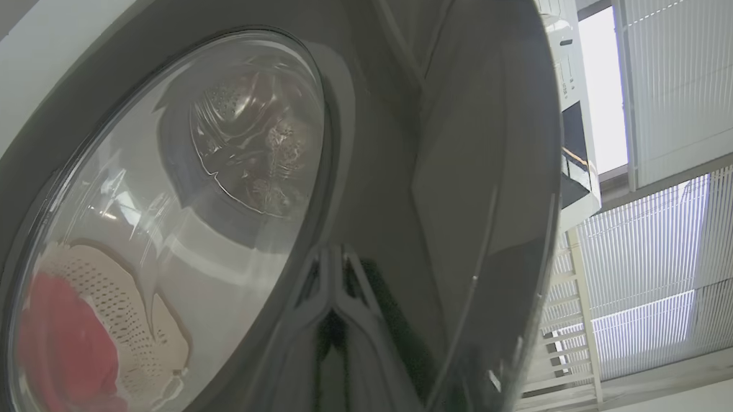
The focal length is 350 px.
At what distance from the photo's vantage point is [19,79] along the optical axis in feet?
1.144

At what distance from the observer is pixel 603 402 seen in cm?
226.1

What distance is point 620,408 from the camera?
224.1cm

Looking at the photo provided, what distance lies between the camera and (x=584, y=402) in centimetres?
232.4

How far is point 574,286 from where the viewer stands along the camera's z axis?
5.748ft

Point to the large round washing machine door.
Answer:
(446, 158)

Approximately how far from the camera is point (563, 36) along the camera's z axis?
37.8 cm

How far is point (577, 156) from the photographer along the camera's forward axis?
18.75 inches

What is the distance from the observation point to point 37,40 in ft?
1.064
